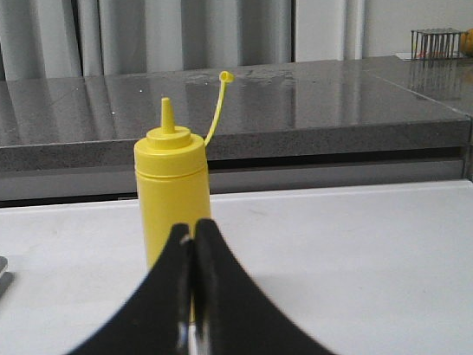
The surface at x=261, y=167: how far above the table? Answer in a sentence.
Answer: Measured up from the table, the surface at x=261, y=167 is at 32 millimeters.
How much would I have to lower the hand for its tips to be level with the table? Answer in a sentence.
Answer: The fingertips are 213 millimeters off the table.
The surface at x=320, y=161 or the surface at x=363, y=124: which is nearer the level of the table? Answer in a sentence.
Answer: The one that's lower is the surface at x=320, y=161.
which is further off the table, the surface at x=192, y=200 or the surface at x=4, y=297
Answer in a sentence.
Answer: The one that's higher is the surface at x=192, y=200.
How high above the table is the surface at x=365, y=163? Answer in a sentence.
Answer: Relative to the table, the height of the surface at x=365, y=163 is 32 millimeters.
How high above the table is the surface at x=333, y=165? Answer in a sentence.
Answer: Measured up from the table, the surface at x=333, y=165 is at 31 millimeters.
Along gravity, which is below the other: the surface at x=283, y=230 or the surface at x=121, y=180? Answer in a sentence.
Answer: Of the surface at x=283, y=230 and the surface at x=121, y=180, the surface at x=283, y=230 is lower.
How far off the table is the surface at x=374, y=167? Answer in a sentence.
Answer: Relative to the table, the height of the surface at x=374, y=167 is 25 millimeters.
